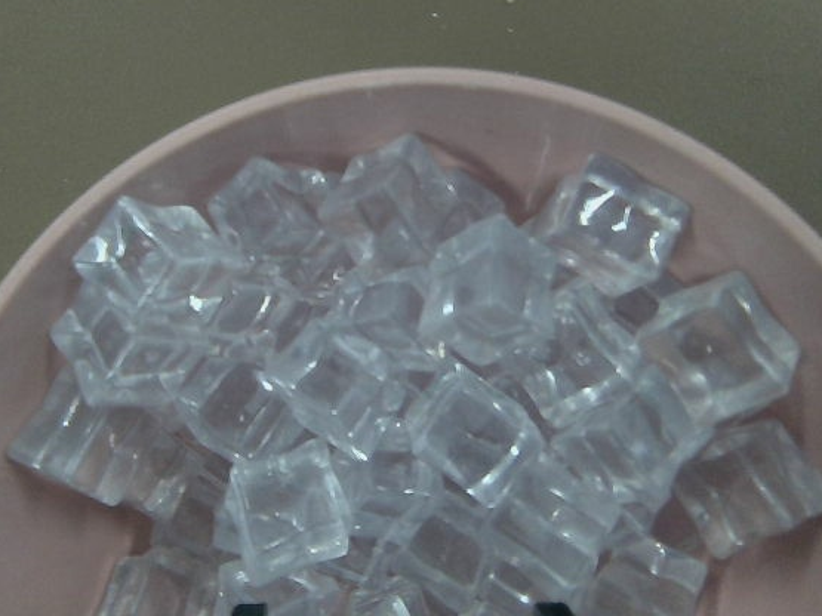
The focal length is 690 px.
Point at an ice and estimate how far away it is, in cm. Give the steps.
Position in the image: (751, 486)
Endpoints: (688, 514), (802, 455)
Apparent span = sqrt((802 - 688)^2 + (514 - 455)^2) = 128 px
True span: about 2.8 cm
Distance = focal length * true span / apparent span = 690 * 2.8 / 128 = 15.1 cm
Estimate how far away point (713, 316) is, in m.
0.146
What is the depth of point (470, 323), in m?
0.149
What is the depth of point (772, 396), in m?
0.147
